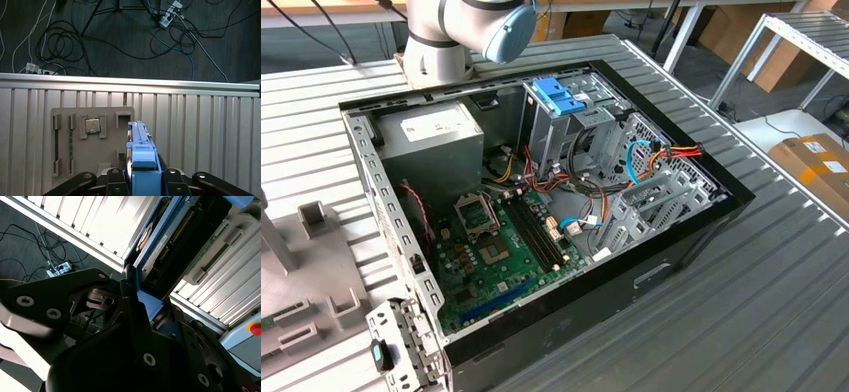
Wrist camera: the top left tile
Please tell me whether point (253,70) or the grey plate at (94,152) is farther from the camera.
Point (253,70).

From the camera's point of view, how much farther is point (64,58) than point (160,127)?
81.1 centimetres.

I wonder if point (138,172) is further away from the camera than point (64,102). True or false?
False.

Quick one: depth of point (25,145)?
39.7 centimetres.

